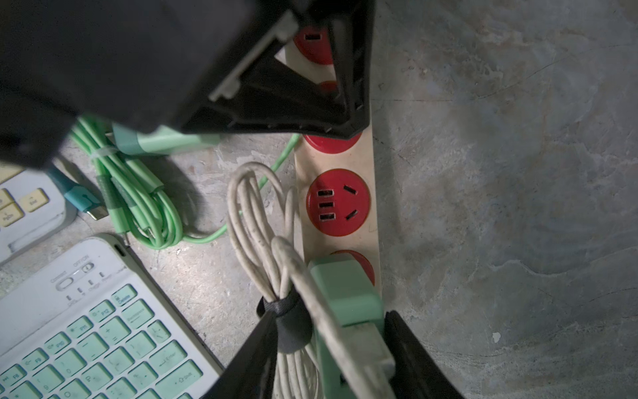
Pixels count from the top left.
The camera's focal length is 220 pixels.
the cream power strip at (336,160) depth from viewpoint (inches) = 5
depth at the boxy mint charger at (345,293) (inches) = 3
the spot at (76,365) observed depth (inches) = 6
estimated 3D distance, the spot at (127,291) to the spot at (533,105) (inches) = 12
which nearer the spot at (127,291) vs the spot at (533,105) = spot at (127,291)
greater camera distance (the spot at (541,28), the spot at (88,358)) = spot at (541,28)
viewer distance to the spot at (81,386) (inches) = 6
